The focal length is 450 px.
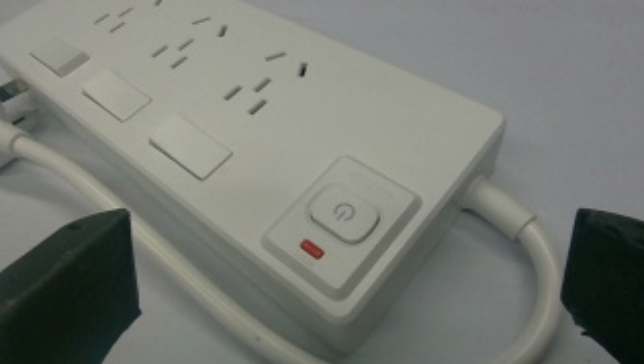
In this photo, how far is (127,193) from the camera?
0.555 ft

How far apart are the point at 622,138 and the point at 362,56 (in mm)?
98

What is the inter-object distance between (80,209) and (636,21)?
9.68 inches

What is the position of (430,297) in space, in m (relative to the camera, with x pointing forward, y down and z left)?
(0.135, 0.035, -0.033)

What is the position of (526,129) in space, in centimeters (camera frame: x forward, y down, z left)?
(17.0, -1.9, -7.7)

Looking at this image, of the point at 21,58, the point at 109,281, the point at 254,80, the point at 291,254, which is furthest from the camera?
the point at 21,58

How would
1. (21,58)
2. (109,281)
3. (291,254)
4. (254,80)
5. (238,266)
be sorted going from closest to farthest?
1. (109,281)
2. (291,254)
3. (238,266)
4. (254,80)
5. (21,58)

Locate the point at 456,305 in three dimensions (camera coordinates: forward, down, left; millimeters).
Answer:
(133, 37, -40)

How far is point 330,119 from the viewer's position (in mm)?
148

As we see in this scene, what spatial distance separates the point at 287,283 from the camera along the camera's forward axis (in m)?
0.116

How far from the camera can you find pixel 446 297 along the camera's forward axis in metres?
0.135

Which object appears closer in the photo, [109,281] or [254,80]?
[109,281]

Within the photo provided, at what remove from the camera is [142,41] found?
0.185m

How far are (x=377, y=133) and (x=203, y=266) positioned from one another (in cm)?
7.3

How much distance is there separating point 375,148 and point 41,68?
5.73 inches

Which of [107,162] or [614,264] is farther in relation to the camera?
[107,162]

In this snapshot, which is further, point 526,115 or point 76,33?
point 76,33

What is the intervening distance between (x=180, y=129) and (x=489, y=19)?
5.92 inches

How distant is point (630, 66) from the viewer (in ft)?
0.603

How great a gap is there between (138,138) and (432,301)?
11.1 centimetres

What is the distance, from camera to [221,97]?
0.524 feet

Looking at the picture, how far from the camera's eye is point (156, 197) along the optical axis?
0.156m

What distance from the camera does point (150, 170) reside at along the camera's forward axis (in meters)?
0.143
